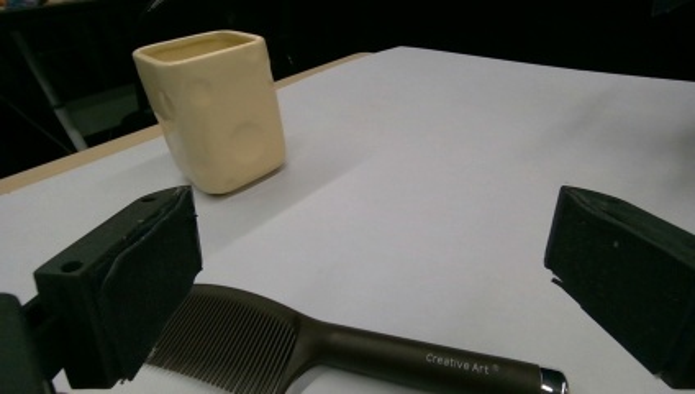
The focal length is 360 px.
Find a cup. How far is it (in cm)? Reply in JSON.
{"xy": [204, 71], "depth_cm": 23.7}
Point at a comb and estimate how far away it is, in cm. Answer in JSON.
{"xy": [240, 342], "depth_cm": 17.6}
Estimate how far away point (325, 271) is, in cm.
22.1
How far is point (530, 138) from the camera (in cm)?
33.9
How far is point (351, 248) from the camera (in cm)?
23.5
